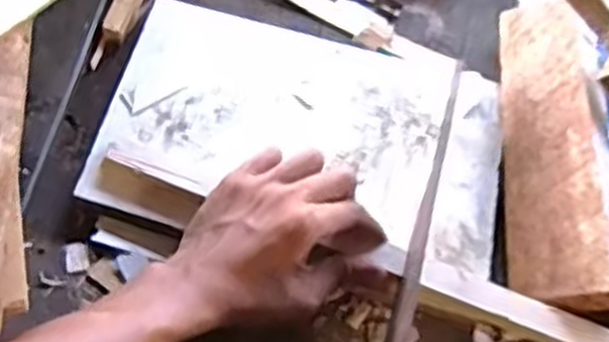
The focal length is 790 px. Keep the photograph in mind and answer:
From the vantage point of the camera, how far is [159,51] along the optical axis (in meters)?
0.60

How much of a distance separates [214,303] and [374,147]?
0.18 meters

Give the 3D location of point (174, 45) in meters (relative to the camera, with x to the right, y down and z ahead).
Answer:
(-0.101, -0.097, 0.601)

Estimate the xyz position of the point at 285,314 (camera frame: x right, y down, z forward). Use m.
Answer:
(-0.014, 0.087, 0.502)

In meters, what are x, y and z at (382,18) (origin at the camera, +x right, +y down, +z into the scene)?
(0.064, -0.129, 0.673)

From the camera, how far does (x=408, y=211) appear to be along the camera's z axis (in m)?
0.56

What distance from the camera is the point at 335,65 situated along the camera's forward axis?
24.23 inches

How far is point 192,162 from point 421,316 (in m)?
0.18

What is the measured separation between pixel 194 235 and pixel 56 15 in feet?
0.71

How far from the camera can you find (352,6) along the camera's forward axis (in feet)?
2.22

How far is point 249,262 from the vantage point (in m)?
0.49

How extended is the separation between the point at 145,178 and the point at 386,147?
17.6cm

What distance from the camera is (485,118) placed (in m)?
0.62

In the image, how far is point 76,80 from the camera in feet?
1.92

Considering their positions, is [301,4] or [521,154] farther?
[301,4]

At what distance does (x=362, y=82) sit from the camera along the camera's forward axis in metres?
0.61

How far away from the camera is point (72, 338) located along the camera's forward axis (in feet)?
1.35

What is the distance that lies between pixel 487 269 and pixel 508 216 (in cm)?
4.4

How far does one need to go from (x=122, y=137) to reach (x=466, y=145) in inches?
9.88
